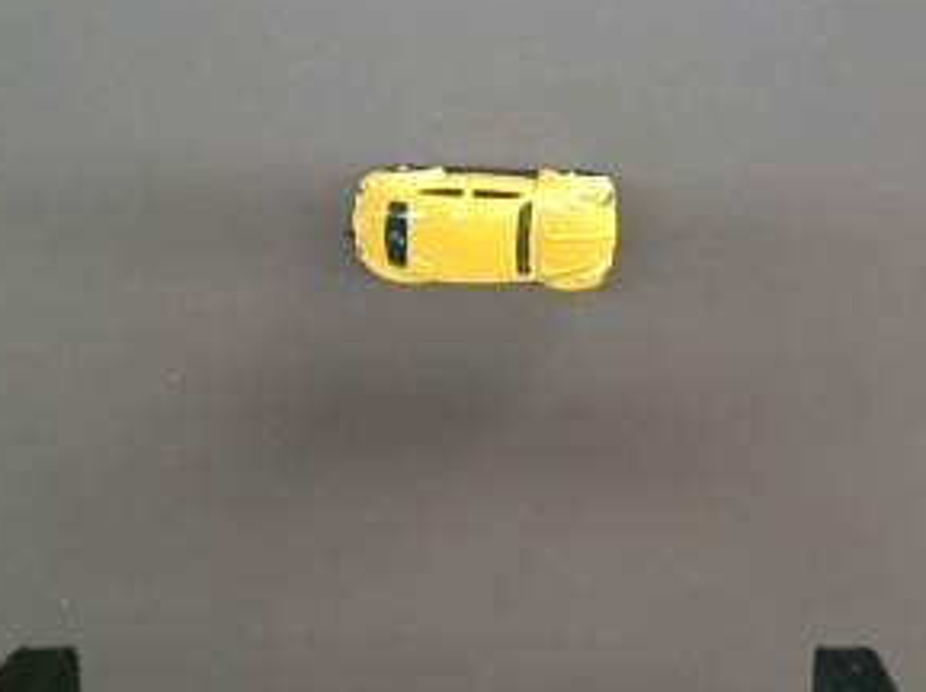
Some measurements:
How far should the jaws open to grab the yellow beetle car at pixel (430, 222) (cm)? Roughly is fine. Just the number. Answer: 4
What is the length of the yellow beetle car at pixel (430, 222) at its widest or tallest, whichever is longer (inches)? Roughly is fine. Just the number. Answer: 4
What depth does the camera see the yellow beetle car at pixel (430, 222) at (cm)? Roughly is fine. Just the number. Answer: 46
